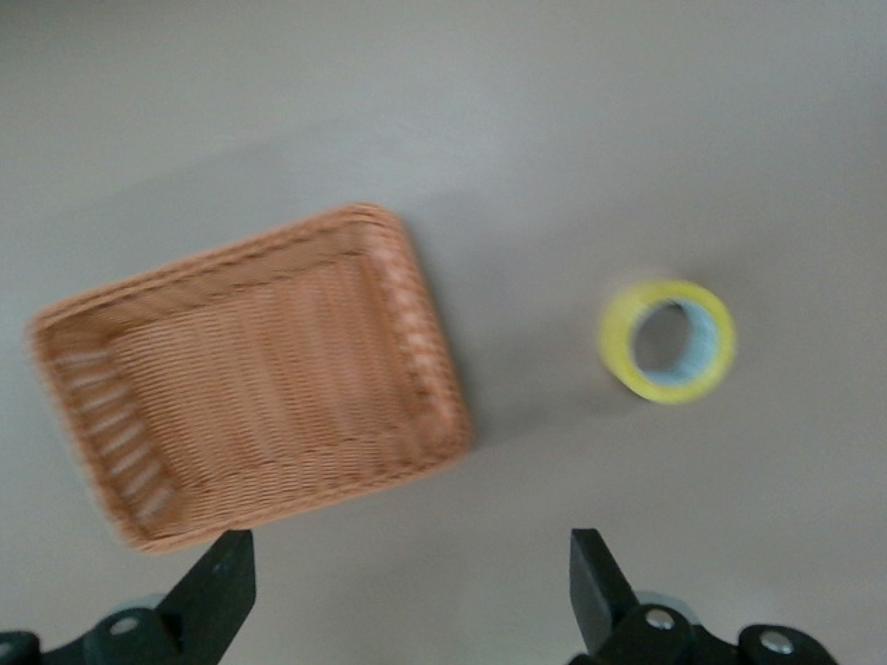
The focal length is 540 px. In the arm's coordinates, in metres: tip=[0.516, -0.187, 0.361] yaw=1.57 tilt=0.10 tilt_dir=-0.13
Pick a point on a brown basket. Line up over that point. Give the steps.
Brown basket: at (259, 380)
Spot straight below the gripper: (440, 346)
Offset right in the image: about -0.175 m
Offset up in the image: about -0.042 m
Image right, in the arm's axes = (cos(yaw), sin(yaw)) = (cos(1.57), sin(1.57)) = (0.001, 1.000)
Image up, in the arm's axes = (-sin(yaw), cos(yaw)) = (-1.000, 0.001)
Move = offset right * image right + offset up * image up = -0.175 * (0.001, 1.000) + (-0.042) * (-1.000, 0.001) = (0.042, -0.175) m
Target = tip + move = (0.516, -0.187) + (0.042, -0.175) = (0.558, -0.362) m
Length of the move = sqrt(0.042^2 + (-0.175)^2) = 0.180 m
Already lined up (within 0.02 m)? 0.180 >= 0.02, so no
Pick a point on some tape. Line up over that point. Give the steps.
Tape: at (703, 363)
Spot straight below the gripper: (440, 346)
Offset right in the image: about 0.244 m
Offset up in the image: about -0.030 m
Image right, in the arm's axes = (cos(yaw), sin(yaw)) = (cos(1.57), sin(1.57)) = (0.001, 1.000)
Image up, in the arm's axes = (-sin(yaw), cos(yaw)) = (-1.000, 0.001)
Move = offset right * image right + offset up * image up = 0.244 * (0.001, 1.000) + (-0.030) * (-1.000, 0.001) = (0.030, 0.244) m
Target = tip + move = (0.516, -0.187) + (0.030, 0.244) = (0.546, 0.057) m
Length of the move = sqrt(0.030^2 + 0.244^2) = 0.246 m
Already lined up (within 0.02 m)? 0.246 >= 0.02, so no
